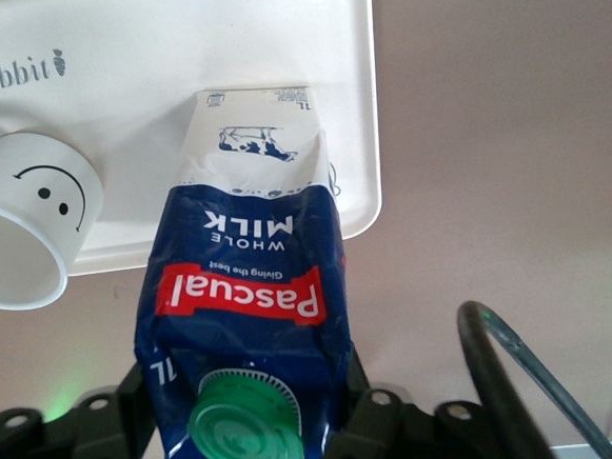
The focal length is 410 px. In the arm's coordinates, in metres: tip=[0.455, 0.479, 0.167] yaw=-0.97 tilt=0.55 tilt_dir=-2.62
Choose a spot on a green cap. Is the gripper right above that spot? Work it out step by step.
Green cap: at (243, 419)
Going straight down, the gripper lands at: (270, 148)
Error right in the image ≈ 0.002 m
Error up in the image ≈ 0.025 m (measured parallel to the ground, though from here the point appears below the landing spot)
Image right, in the arm's axes = (cos(yaw), sin(yaw)) = (cos(-0.97), sin(-0.97)) = (0.565, -0.825)
Image up, in the arm's axes = (-sin(yaw), cos(yaw)) = (0.825, 0.565)
Move = error right * image right + error up * image up = 0.002 * (0.565, -0.825) + 0.025 * (0.825, 0.565) = (0.022, 0.012) m
Target = tip + move = (0.455, 0.479) + (0.022, 0.012) = (0.477, 0.491) m
Length of the move = sqrt(0.022^2 + 0.012^2) = 0.025 m
Lined up (within 0.02 m)? 0.025 >= 0.02, so no
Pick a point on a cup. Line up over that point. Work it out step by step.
Cup: at (18, 211)
Going straight down, the gripper lands at: (270, 148)
Error right in the image ≈ -0.140 m
Error up in the image ≈ 0.004 m
Image right, in the arm's axes = (cos(yaw), sin(yaw)) = (cos(-0.97), sin(-0.97)) = (0.565, -0.825)
Image up, in the arm's axes = (-sin(yaw), cos(yaw)) = (0.825, 0.565)
Move = error right * image right + error up * image up = -0.140 * (0.565, -0.825) + 0.004 * (0.825, 0.565) = (-0.076, 0.118) m
Target = tip + move = (0.455, 0.479) + (-0.076, 0.118) = (0.379, 0.597) m
Length of the move = sqrt((-0.076)^2 + 0.118^2) = 0.140 m
Lined up to begin with (within 0.02 m)? 0.140 >= 0.02, so no
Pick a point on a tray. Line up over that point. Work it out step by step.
Tray: at (93, 59)
Going straight down, the gripper lands at: (270, 148)
Error right in the image ≈ -0.109 m
Error up in the image ≈ 0.066 m
Image right, in the arm's axes = (cos(yaw), sin(yaw)) = (cos(-0.97), sin(-0.97)) = (0.565, -0.825)
Image up, in the arm's axes = (-sin(yaw), cos(yaw)) = (0.825, 0.565)
Move = error right * image right + error up * image up = -0.109 * (0.565, -0.825) + 0.066 * (0.825, 0.565) = (-0.007, 0.127) m
Target = tip + move = (0.455, 0.479) + (-0.007, 0.127) = (0.448, 0.606) m
Length of the move = sqrt((-0.007)^2 + 0.127^2) = 0.127 m
Lined up to begin with (within 0.02 m)? 0.127 >= 0.02, so no
